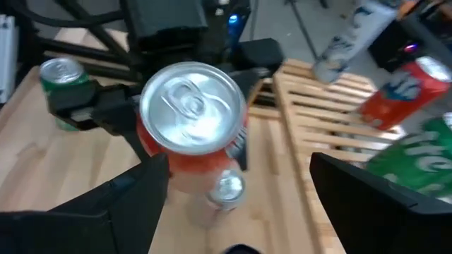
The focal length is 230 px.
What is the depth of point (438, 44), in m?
2.623
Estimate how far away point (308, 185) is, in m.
0.293
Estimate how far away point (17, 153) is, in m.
0.369
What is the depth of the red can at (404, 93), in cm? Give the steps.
True span: about 6.5 cm
Edges: (392, 75), (416, 110)
Span in pixels = sqrt((416 - 392)^2 + (110 - 75)^2) = 42 px
Distance from the camera = focal length * true span / span in pixels = 230 * 6.5 / 42 = 35.6 cm
